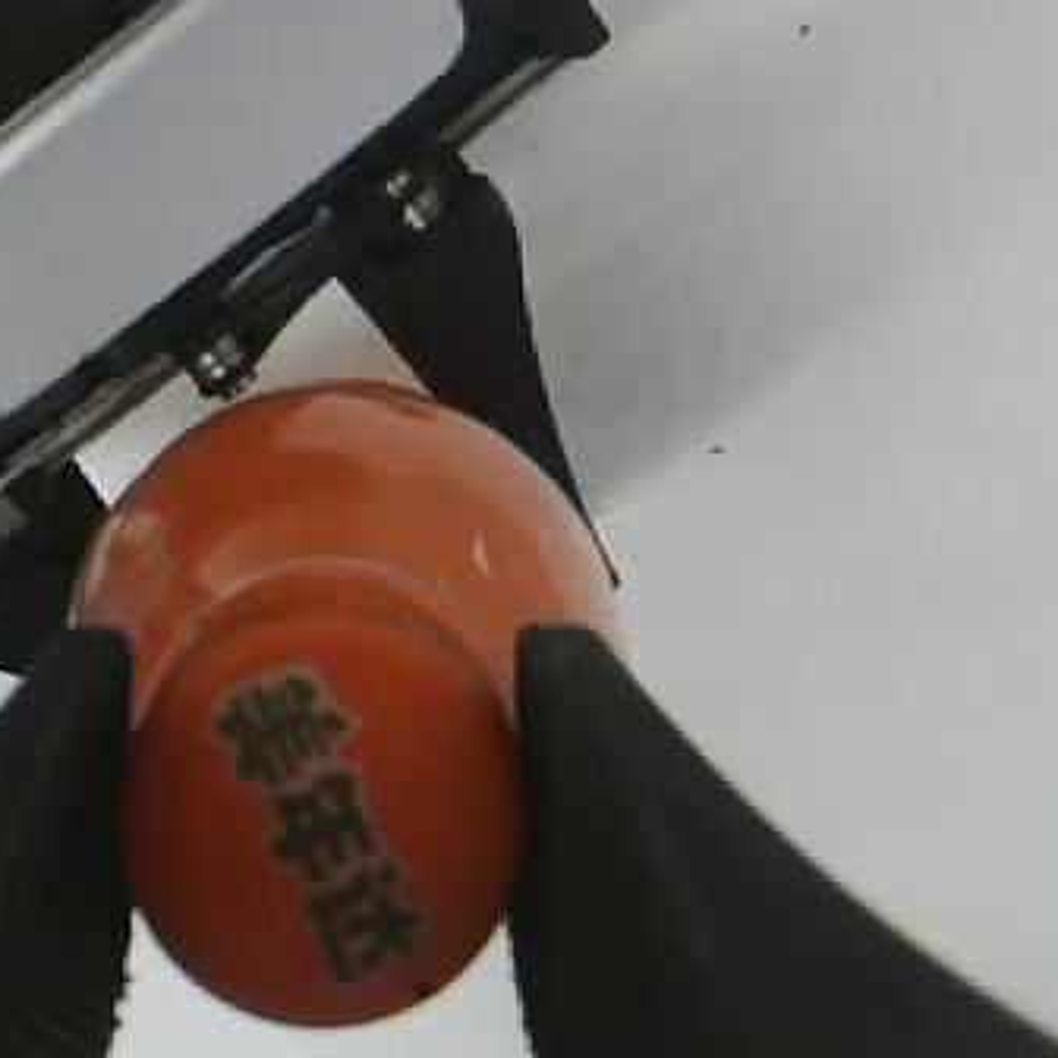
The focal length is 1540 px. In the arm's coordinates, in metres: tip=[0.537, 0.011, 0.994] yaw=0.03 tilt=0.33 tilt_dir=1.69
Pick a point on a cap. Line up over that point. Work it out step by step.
Cap: pixel (322, 810)
Where the gripper would land: (329, 746)
Gap right in the picture: about 0.000 m
Gap up in the picture: about 0.001 m
Picture right, in the arm's axes = (cos(yaw), sin(yaw)) = (cos(0.03), sin(0.03)) = (1.000, 0.030)
Picture up, in the arm's axes = (-sin(yaw), cos(yaw)) = (-0.030, 1.000)
Move = gap right * picture right + gap up * picture up = 0.000 * (1.000, 0.030) + 0.001 * (-0.030, 1.000) = (0.000, 0.001) m
Target = tip + move = (0.537, 0.011) + (0.000, 0.001) = (0.537, 0.012) m
Distance to move = sqrt(0.000^2 + 0.001^2) = 0.001 m
Lined up already (within 0.02 m)? 0.001 < 0.02, so yes
